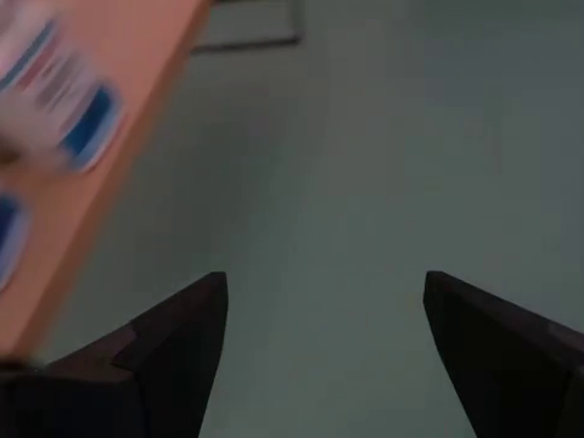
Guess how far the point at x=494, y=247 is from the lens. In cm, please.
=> Roughly 26.9 centimeters.
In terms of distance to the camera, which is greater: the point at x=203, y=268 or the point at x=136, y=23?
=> It's the point at x=203, y=268.
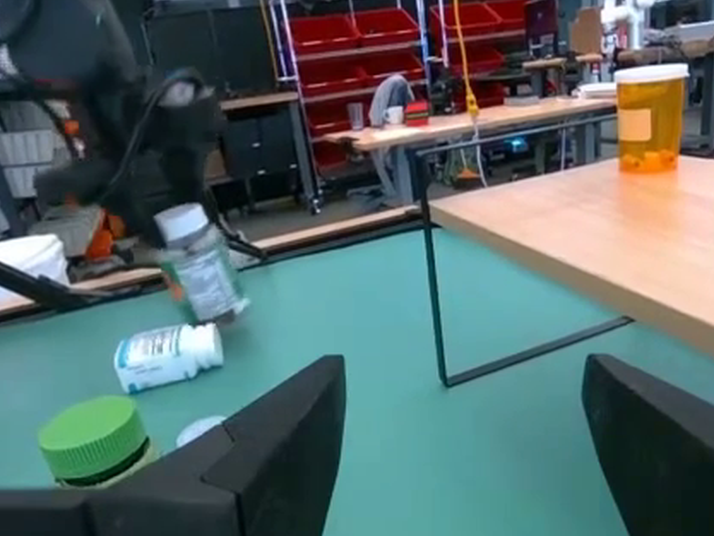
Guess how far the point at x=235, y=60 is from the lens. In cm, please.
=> Roughly 377.3 centimeters.
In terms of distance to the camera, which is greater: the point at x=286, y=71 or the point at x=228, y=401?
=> It's the point at x=286, y=71.
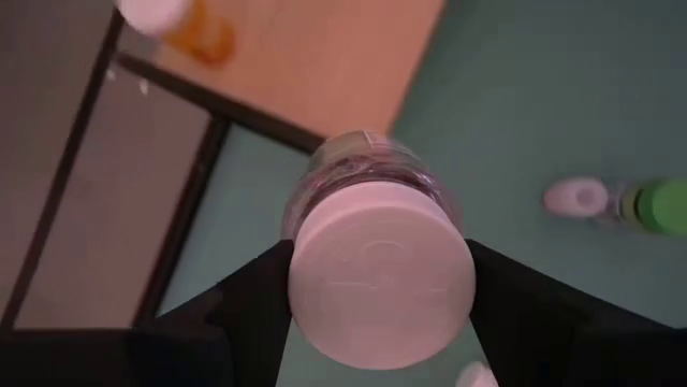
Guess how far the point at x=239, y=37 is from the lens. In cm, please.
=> Roughly 26.1 centimeters.
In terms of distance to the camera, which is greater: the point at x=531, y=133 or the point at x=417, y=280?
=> It's the point at x=531, y=133.
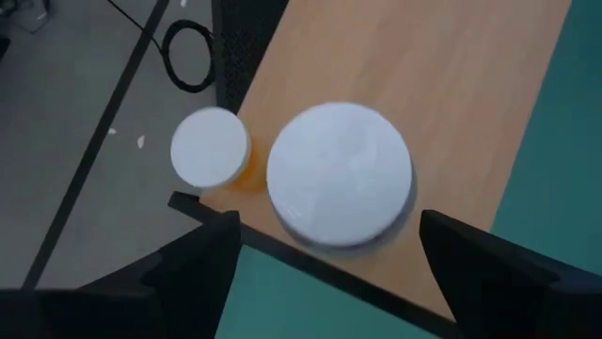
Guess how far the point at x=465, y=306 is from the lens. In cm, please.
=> Roughly 8.2 centimeters.
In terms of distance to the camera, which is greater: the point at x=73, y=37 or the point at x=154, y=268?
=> It's the point at x=73, y=37.
